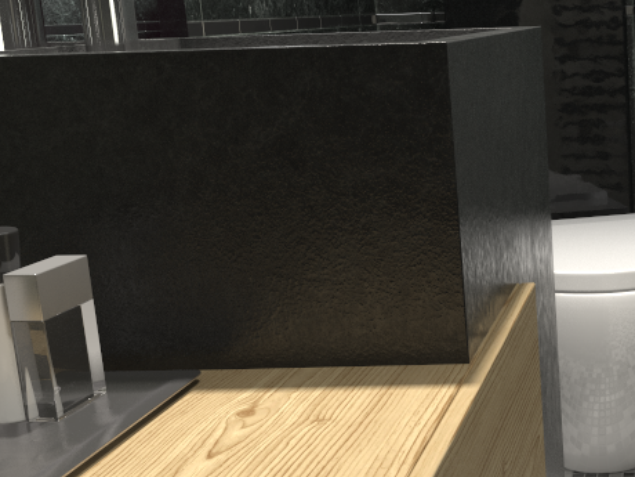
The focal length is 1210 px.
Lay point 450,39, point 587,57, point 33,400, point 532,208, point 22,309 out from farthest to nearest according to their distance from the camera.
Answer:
point 33,400
point 587,57
point 532,208
point 450,39
point 22,309

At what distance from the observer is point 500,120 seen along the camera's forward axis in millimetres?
1487

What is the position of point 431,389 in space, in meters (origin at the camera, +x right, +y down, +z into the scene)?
(0.11, 0.14, 1.17)

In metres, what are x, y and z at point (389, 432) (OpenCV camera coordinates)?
(0.06, 0.17, 1.06)

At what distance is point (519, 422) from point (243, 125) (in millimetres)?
464

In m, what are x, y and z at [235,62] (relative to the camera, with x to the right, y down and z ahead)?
(-0.07, -0.17, 1.24)

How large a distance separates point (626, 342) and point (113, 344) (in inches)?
56.3

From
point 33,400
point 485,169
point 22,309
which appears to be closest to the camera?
point 22,309

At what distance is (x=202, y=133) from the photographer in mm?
1266

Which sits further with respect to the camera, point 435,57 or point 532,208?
point 532,208

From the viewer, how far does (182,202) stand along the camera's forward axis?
4.22 ft

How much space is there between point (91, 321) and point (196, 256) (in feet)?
17.3

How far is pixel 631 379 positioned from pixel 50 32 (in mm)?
1420

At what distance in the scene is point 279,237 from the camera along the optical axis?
127cm

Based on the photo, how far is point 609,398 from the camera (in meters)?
2.58

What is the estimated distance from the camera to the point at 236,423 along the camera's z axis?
1131mm

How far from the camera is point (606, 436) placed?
2653 millimetres

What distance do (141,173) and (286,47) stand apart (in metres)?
0.20

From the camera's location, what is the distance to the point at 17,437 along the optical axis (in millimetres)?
1155

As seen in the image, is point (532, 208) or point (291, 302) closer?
point (291, 302)

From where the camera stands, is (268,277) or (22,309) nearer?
(22,309)

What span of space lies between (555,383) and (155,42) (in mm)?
815

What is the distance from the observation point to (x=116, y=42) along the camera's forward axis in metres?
1.68
